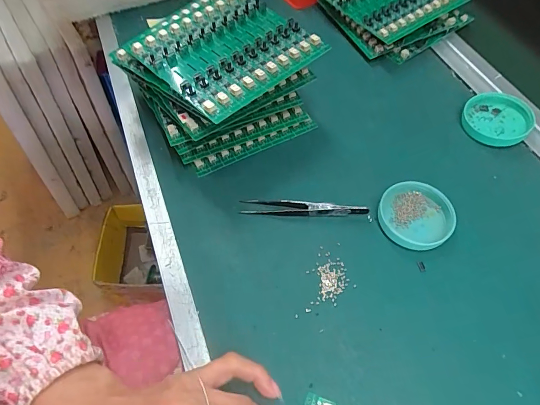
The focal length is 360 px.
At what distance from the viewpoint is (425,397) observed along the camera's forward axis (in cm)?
26.1

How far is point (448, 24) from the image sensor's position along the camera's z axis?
1.550ft

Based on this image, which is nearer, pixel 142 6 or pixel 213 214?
pixel 213 214

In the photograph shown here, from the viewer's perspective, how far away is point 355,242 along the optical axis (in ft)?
1.07

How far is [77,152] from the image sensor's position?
3.404 feet

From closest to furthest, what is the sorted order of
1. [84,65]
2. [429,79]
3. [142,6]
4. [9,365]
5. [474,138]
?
1. [9,365]
2. [474,138]
3. [429,79]
4. [142,6]
5. [84,65]

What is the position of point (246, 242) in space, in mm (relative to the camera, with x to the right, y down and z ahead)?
(-21, 36, 327)

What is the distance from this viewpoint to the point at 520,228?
335mm

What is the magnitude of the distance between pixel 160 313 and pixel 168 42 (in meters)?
0.31

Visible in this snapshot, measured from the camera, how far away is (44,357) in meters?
0.25

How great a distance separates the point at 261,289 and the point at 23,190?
1998mm

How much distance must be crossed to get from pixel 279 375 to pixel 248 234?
4.73 inches

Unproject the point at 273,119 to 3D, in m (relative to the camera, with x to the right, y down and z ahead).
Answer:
(0.003, -0.088, 0.384)

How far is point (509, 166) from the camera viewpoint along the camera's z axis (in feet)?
1.21

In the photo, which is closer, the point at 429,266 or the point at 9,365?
the point at 9,365

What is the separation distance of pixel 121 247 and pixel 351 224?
2.895 ft

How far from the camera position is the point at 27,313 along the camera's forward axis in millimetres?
268

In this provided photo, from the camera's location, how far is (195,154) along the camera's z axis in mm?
363

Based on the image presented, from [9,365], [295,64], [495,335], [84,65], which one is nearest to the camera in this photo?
[9,365]

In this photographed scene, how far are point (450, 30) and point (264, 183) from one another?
1.119 ft

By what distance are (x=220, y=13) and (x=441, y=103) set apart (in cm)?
26.4

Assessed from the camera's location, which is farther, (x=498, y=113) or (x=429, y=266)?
(x=498, y=113)

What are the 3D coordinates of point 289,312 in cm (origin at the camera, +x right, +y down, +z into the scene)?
(1.6, 8.8, 29.2)
